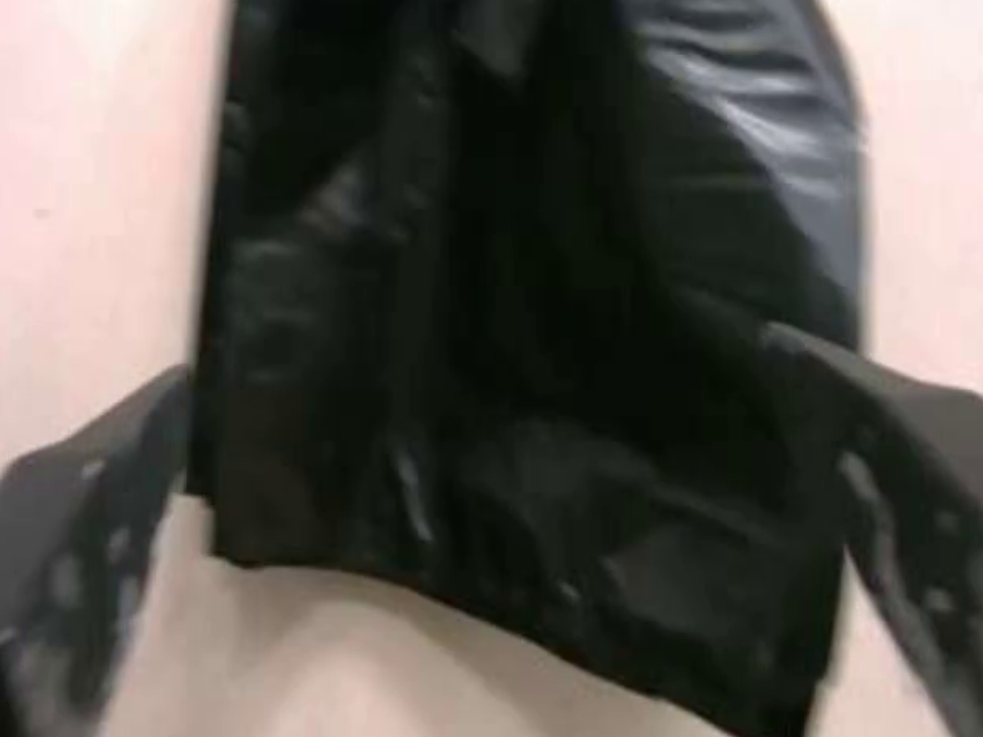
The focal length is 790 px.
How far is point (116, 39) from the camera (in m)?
0.489
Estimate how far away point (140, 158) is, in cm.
48.8
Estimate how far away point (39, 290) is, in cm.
51.8
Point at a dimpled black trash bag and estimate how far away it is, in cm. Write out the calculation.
Location: (539, 127)
Endpoints: (214, 197), (859, 246)
Apparent size = √((859 − 214)² + (246 − 197)²) = 647 px
True size ≈ 29.8 cm
Distance = focal length × true size / apparent size = 790 × 29.8 / 647 = 36.4 cm
